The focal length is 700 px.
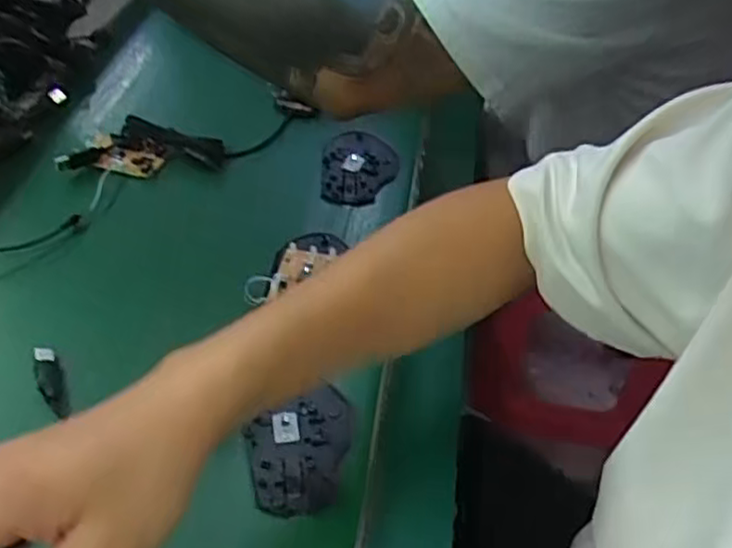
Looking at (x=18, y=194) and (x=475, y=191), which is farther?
(x=18, y=194)

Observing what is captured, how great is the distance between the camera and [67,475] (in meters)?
0.267

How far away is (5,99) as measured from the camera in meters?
0.761

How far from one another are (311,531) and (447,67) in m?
0.359

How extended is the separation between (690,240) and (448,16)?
297mm

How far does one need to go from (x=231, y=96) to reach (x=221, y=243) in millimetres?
203

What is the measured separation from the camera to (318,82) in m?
0.559

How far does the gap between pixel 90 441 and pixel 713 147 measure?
0.293m

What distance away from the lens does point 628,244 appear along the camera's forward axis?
0.337 m

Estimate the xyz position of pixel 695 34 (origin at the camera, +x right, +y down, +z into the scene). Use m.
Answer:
(0.299, -0.217, 0.635)

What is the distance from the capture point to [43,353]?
0.517m

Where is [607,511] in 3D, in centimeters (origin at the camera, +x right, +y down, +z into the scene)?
(15.0, 14.8, 43.5)

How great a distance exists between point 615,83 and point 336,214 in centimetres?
29.1

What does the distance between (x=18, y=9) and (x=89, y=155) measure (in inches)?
13.96

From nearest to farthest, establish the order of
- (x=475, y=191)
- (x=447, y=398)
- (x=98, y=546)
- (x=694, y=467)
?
(x=98, y=546), (x=694, y=467), (x=475, y=191), (x=447, y=398)

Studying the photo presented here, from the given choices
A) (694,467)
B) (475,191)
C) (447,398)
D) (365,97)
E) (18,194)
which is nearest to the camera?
(694,467)

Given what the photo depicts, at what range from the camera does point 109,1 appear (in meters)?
0.999

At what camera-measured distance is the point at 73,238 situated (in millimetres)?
635

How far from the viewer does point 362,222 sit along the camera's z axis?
65.0 centimetres

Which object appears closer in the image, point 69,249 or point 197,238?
point 69,249

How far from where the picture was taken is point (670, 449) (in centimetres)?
35.0

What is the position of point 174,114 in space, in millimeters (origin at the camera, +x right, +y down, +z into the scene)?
(-254, -212, 929)

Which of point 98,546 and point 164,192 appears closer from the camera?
point 98,546
